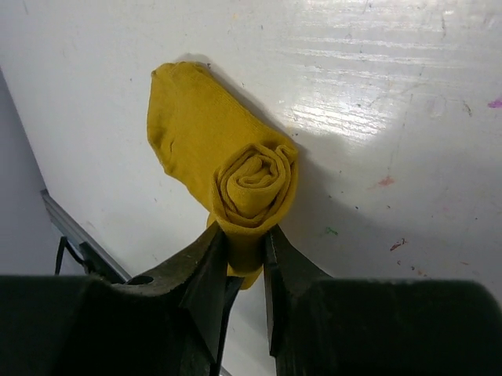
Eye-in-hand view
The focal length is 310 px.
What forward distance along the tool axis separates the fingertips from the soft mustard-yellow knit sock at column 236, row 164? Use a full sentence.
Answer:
Depth-wise, along the approach, the soft mustard-yellow knit sock at column 236, row 164 lies in front of the fingers by 14 millimetres.
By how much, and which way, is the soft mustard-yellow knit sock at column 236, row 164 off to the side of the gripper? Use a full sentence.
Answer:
Measured left/right from the fingertips, the soft mustard-yellow knit sock at column 236, row 164 sits 4 millimetres to the left.
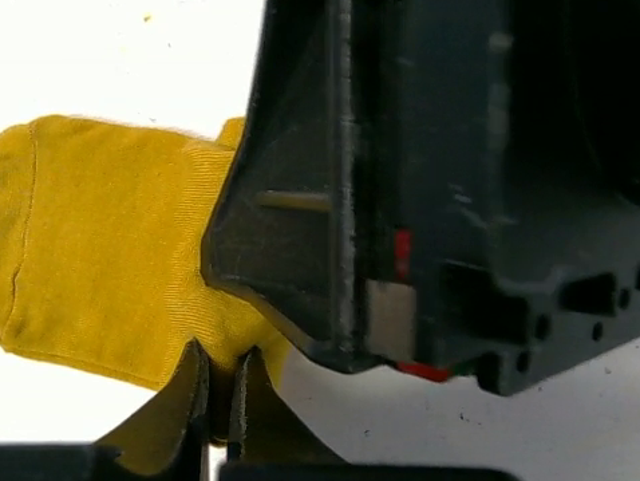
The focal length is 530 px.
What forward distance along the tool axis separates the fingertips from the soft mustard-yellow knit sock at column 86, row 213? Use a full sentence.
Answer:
Depth-wise, along the approach, the soft mustard-yellow knit sock at column 86, row 213 lies in front of the fingers by 52 millimetres.
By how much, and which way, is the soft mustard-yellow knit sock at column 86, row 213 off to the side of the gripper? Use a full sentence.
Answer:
Measured left/right from the fingertips, the soft mustard-yellow knit sock at column 86, row 213 sits 51 millimetres to the left.
